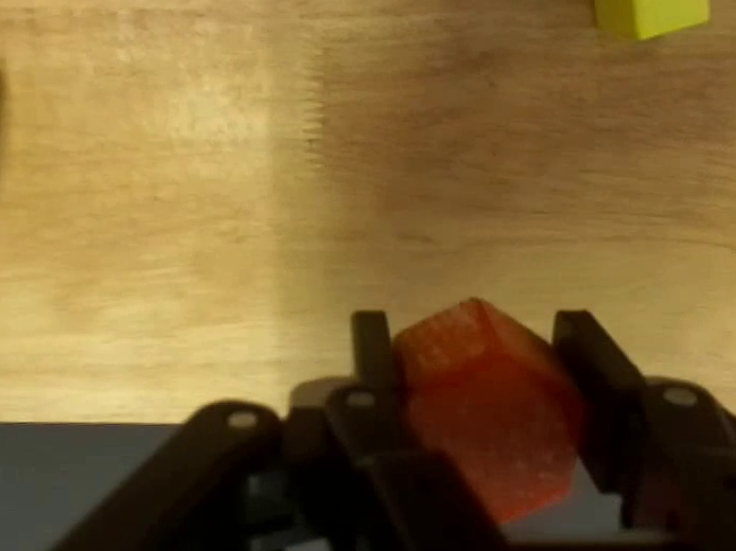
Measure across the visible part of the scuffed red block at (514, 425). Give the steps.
Physical size ≈ 4.3 cm
Endpoints: (418, 323), (570, 485)
Size in the image = √((570 - 418)² + (485 - 323)²) = 222 px
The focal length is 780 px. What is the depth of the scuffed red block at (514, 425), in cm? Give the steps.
Depth = focal length × physical size / size in the image = 780 × 4.3 / 222 = 15.1 cm
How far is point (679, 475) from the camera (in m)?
0.100
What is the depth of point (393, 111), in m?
0.244
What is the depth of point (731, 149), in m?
0.248
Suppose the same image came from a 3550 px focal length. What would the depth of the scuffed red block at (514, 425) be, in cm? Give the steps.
Depth = focal length × physical size / size in the image = 3550 × 4.3 / 222 = 68.8 cm
